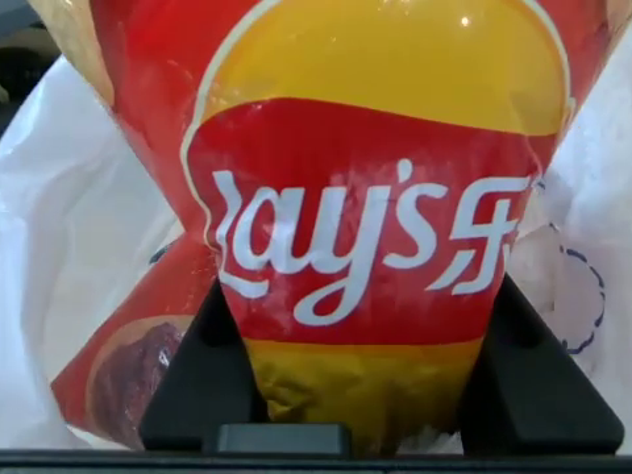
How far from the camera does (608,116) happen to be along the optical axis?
177 millimetres

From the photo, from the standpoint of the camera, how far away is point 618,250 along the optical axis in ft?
0.525

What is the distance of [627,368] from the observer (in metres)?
0.143

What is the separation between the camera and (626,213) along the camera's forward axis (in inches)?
6.29

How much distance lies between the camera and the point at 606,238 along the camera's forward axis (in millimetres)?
165

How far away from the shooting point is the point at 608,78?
0.180 m

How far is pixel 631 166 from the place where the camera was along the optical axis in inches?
6.43

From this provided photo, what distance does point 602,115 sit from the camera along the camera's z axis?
0.588ft
